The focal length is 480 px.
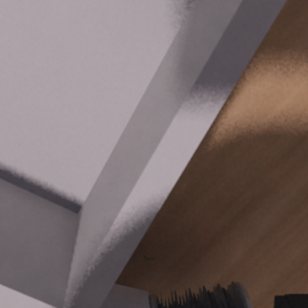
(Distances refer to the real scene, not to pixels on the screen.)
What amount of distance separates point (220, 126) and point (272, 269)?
5.1 cm

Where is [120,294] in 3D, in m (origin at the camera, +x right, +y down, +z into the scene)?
(-0.009, 0.037, 0.127)

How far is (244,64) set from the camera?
0.08 meters

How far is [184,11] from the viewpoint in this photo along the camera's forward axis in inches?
4.85

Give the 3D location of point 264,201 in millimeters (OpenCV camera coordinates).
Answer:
(33, 14, 146)

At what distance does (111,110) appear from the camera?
5.11 inches

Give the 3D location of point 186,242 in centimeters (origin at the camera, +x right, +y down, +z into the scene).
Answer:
(1.0, 2.7, 14.8)

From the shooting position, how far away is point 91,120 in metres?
0.13

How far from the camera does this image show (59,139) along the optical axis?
0.13m

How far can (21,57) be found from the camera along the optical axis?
12.3 cm

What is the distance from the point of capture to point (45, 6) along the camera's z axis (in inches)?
4.72

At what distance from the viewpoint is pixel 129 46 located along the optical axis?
0.410 ft

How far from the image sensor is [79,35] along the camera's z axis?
123 millimetres
